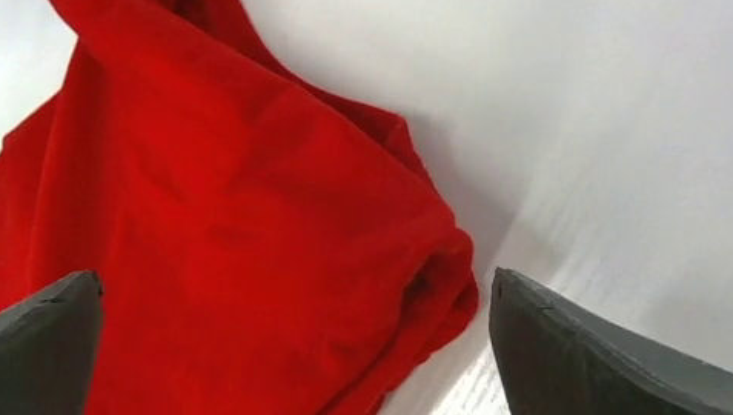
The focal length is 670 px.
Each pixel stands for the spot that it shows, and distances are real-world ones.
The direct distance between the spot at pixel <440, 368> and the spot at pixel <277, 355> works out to 2 inches.
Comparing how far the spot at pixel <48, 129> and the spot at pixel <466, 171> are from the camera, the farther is the spot at pixel <48, 129>.
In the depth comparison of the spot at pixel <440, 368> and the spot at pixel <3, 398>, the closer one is the spot at pixel <3, 398>.
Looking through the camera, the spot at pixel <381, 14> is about 10 inches away.
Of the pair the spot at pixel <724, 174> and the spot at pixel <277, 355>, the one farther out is the spot at pixel <277, 355>.
